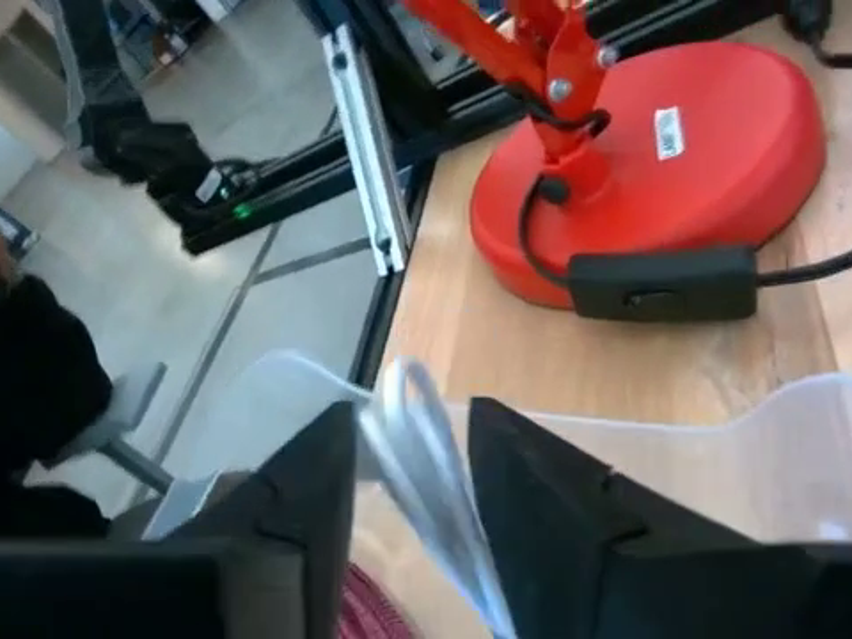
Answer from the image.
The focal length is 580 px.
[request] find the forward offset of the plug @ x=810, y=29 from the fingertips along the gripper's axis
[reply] 182 millimetres.
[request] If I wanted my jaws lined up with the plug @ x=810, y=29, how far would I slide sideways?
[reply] 188 millimetres right.
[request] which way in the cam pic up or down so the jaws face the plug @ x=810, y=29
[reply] Up.
